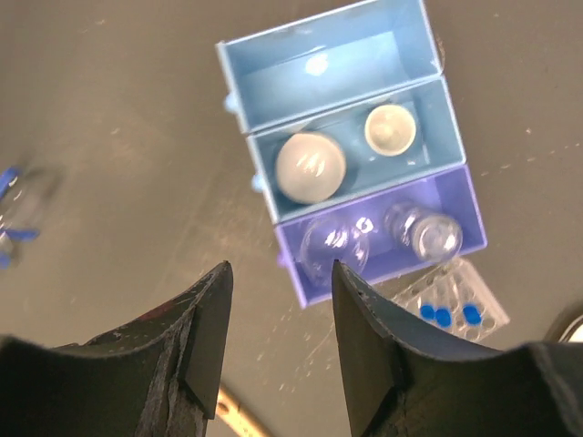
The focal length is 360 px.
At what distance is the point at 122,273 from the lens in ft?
1.237

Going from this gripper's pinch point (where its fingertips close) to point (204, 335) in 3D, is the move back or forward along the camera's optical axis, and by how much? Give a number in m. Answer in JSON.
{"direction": "back", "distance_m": 0.053}

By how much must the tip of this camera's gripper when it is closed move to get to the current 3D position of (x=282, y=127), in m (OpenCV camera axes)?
(-0.003, -0.097, 0.145)

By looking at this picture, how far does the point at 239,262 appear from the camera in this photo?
377mm

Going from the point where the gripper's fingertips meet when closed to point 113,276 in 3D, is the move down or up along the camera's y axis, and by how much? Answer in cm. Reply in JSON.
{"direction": "down", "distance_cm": 3.8}

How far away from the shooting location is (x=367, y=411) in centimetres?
8.4

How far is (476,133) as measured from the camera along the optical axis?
1.195ft

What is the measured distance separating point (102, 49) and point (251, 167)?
18.9 cm

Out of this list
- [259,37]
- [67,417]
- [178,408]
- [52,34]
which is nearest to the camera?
[67,417]

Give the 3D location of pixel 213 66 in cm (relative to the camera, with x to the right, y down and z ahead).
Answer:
(-7.8, -15.5, 35.6)

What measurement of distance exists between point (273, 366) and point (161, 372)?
1.151 ft

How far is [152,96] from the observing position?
1.175 ft

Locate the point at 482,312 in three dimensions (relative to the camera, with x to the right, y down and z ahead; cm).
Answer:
(19.0, 9.1, 35.2)

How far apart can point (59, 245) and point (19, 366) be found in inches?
15.86

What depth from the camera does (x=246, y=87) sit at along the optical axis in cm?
35.7

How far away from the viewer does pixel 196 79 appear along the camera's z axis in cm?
35.7

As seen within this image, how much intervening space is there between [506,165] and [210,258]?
1.063 feet

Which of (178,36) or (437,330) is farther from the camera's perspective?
(178,36)

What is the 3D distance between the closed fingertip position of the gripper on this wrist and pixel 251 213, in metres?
0.227

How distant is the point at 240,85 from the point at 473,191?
0.232 metres

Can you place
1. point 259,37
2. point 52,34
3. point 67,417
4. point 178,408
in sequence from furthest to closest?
point 52,34 → point 259,37 → point 178,408 → point 67,417

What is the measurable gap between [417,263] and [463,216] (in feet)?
0.216

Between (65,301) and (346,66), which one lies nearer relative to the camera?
(346,66)

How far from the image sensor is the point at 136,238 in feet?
1.224

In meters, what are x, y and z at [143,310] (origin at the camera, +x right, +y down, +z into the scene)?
(-0.159, 0.096, 0.382)

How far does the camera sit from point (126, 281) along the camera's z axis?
378 mm

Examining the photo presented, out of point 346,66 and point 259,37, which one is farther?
point 346,66
